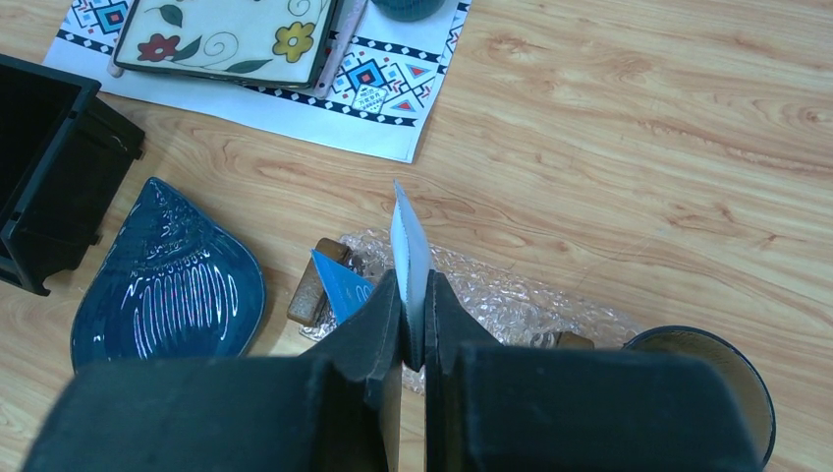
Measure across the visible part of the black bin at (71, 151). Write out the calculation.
Actual size ≈ 16.7 cm
Edges: (72, 75), (72, 268)
Apparent size = 268 − 75 = 193 px
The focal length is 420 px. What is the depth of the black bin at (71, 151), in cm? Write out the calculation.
Distance from the camera = focal length × actual size ÷ apparent size = 420 × 16.7 ÷ 193 = 36.3 cm
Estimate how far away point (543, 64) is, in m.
0.405
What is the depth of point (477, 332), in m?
0.092
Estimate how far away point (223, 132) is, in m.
0.412
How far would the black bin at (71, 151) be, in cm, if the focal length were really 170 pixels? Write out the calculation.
Distance from the camera = focal length × actual size ÷ apparent size = 170 × 16.7 ÷ 193 = 14.7 cm
